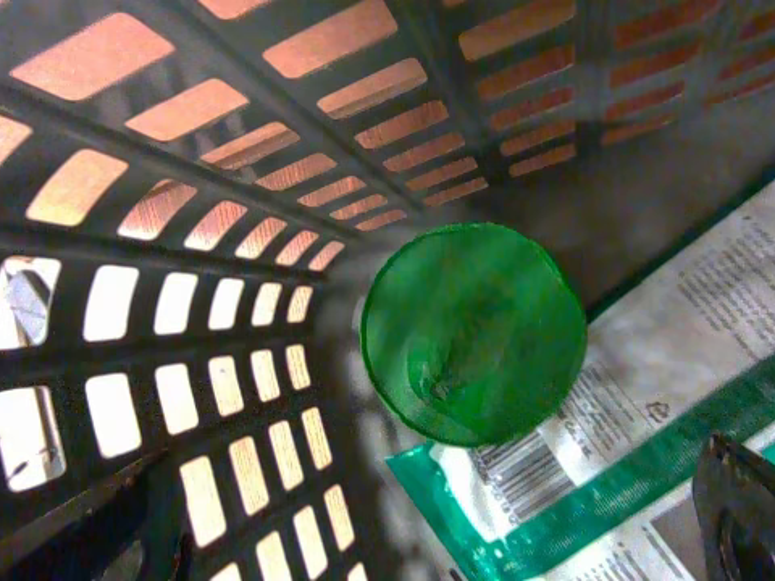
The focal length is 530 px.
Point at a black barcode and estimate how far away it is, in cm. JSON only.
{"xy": [528, 481], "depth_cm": 21.1}
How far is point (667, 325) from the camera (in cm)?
20.5
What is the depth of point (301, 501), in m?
0.207
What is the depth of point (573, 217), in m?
0.225
